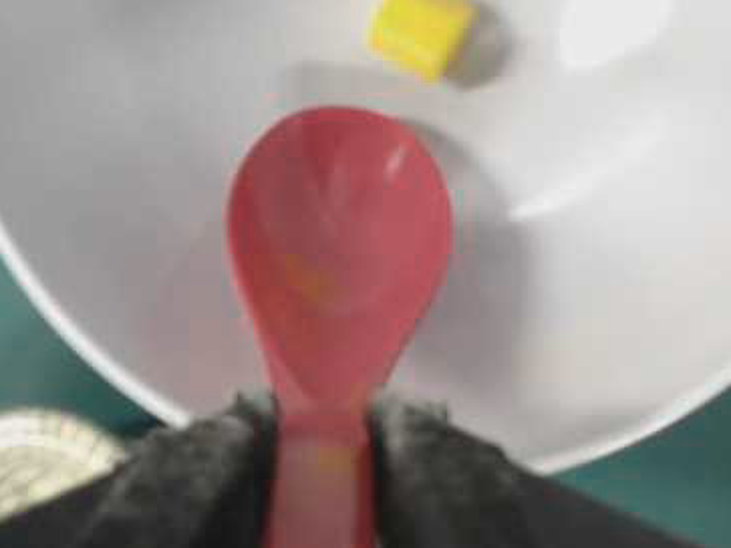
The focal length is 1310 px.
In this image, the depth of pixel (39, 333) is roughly 28.9 cm.
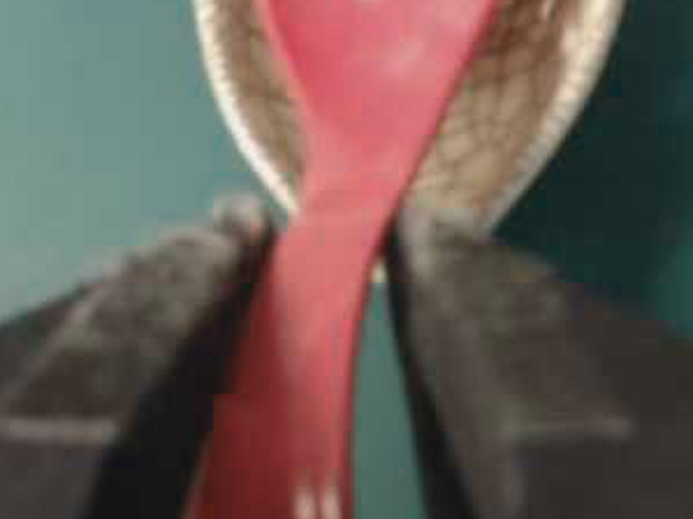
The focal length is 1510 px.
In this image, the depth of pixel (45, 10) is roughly 25.9 cm.
